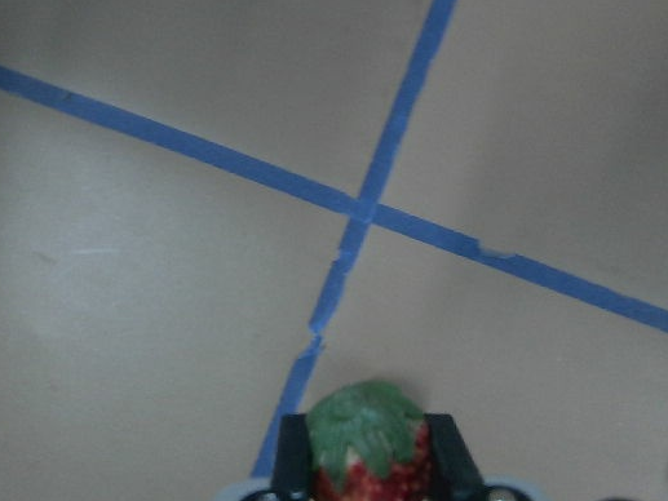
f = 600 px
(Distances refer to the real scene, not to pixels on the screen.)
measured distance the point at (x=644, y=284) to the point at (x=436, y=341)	0.097 meters
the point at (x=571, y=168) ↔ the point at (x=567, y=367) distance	0.093 meters
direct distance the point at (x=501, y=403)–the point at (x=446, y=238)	0.086 meters
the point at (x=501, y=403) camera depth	0.288 meters
